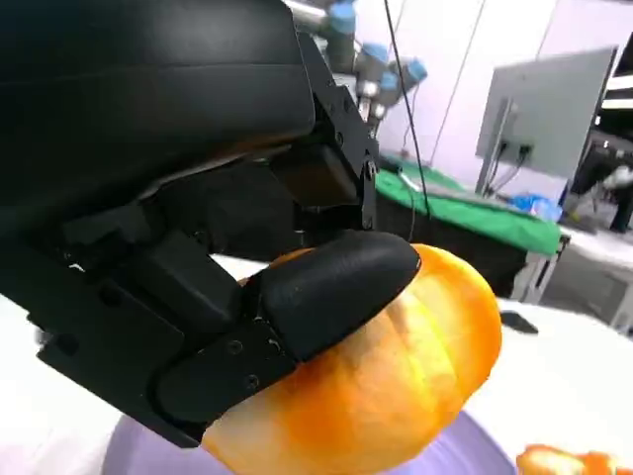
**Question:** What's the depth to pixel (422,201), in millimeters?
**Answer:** 771 mm

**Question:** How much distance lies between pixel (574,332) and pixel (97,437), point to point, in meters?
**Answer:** 0.566 m

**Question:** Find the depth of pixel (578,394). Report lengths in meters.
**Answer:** 0.372 m

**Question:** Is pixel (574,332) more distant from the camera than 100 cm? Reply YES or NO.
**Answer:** NO

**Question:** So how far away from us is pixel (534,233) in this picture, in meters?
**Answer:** 0.792 m

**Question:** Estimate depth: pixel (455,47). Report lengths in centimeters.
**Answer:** 184.8 cm

